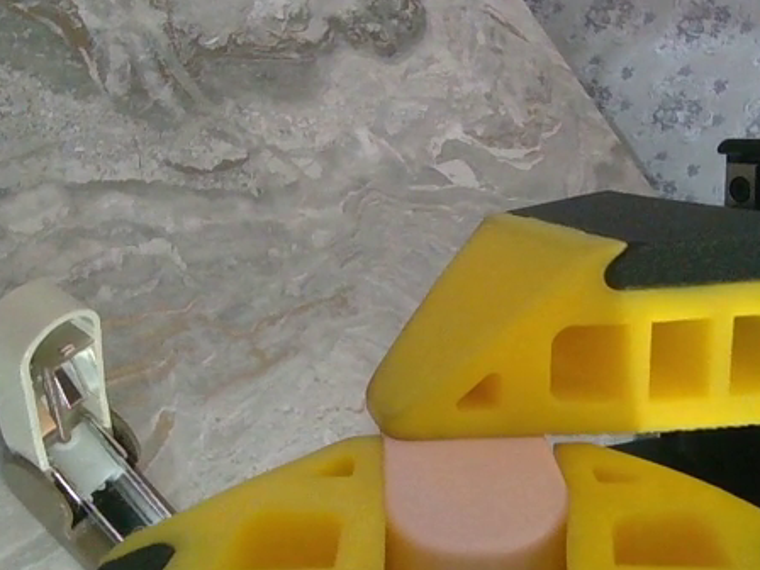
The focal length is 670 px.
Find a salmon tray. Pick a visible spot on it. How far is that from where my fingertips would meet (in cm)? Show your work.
Where the fingertips would meet: at (473, 478), depth ≈ 9.3 cm
Salmon tray: at (474, 540), depth ≈ 6.7 cm
Forward = object depth − fingertip depth = 6.7 − 9.3 = -2.6 cm
Right of the fingertips ≈ 0.0 cm
Down from the fingertips ≈ -0.4 cm
Distance = √(forward² + right² + down²) = √((-2.6)² + 0.0² + (-0.4)²) = 2.6 cm
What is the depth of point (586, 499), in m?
0.073
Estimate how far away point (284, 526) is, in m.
0.070
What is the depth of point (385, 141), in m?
0.379
